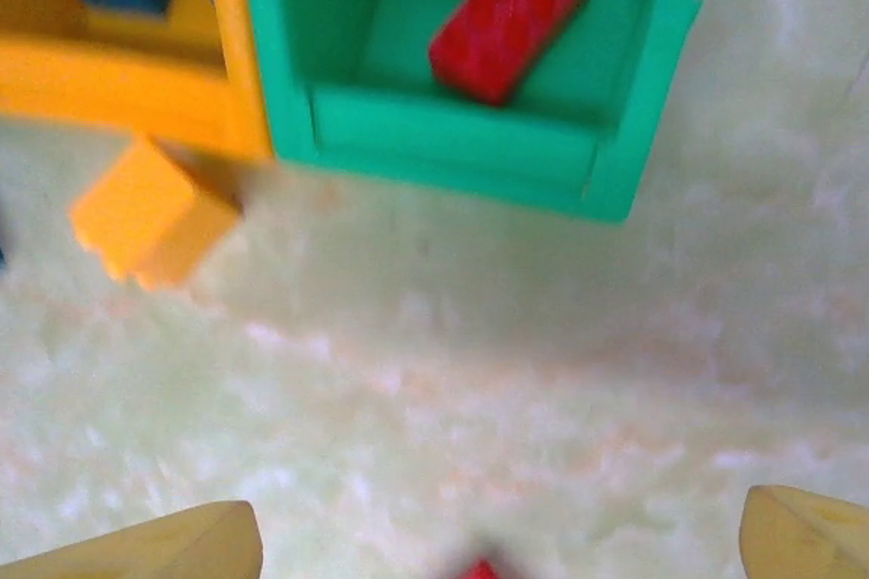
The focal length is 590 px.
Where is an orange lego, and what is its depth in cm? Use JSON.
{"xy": [151, 212], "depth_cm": 20.0}
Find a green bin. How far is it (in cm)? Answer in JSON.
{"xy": [454, 139], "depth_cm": 18.6}
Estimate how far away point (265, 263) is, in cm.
22.7
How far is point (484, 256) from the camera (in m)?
0.22
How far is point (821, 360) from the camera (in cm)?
20.8
